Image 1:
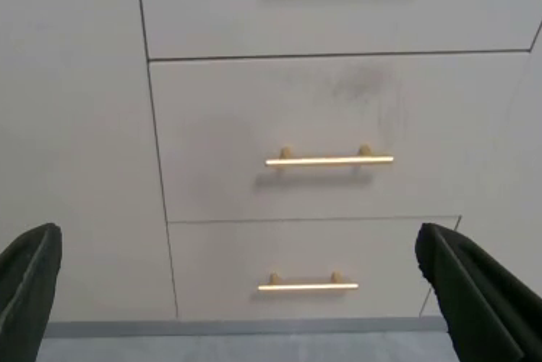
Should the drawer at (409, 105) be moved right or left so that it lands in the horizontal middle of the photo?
left
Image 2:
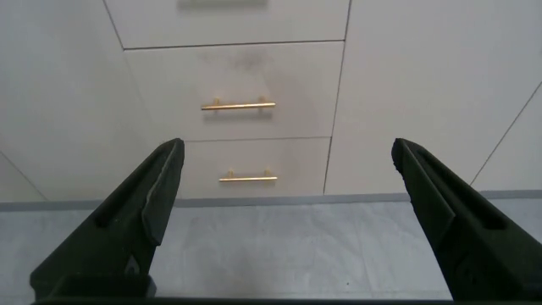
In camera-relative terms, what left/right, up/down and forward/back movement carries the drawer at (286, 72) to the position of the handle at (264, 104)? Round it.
left 4 cm, down 5 cm, forward 4 cm
